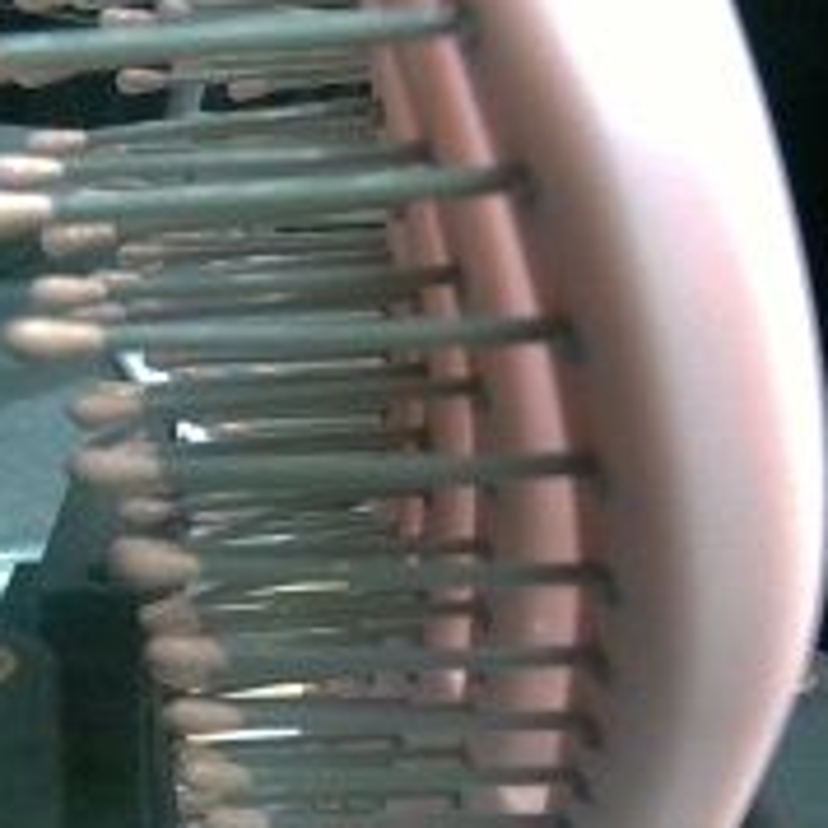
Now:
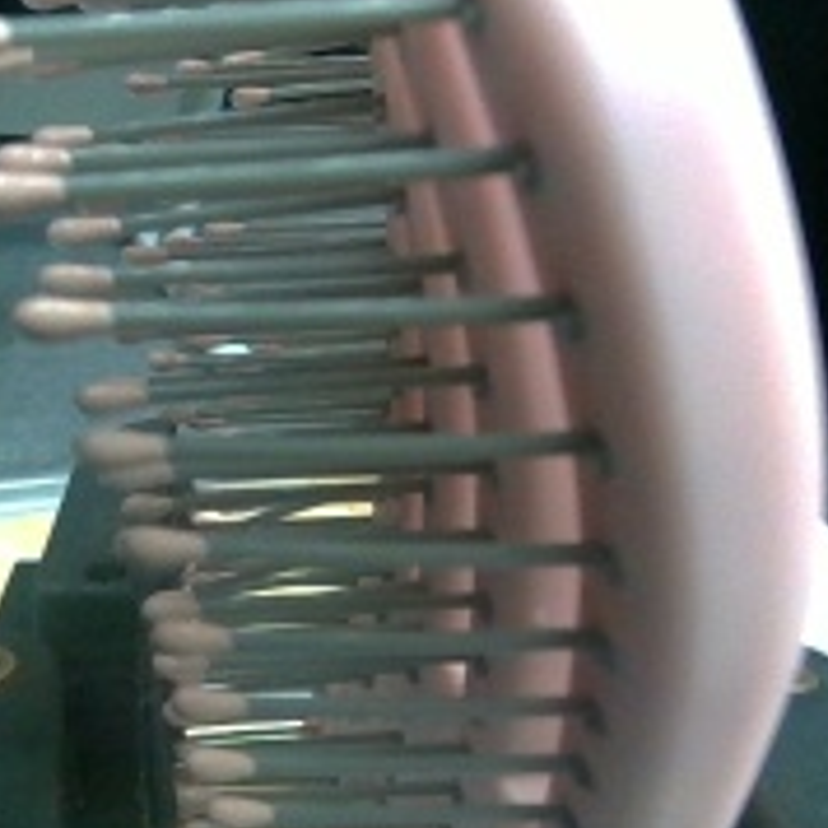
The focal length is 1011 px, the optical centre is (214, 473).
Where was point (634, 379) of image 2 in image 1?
on the gripper
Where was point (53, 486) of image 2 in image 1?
[11, 560]
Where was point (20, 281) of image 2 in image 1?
out of view
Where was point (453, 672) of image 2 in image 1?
moved
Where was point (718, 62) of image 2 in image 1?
on the gripper
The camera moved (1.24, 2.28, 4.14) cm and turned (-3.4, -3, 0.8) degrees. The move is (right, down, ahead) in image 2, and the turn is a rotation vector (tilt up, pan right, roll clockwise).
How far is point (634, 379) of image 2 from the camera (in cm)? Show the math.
Match in image 1: it moves with the camera, so can't triangulate
Depth ~ 5.0 cm
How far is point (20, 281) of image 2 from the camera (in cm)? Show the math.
Match in image 1: out of view, so can't triangulate
Depth ~ 169.9 cm
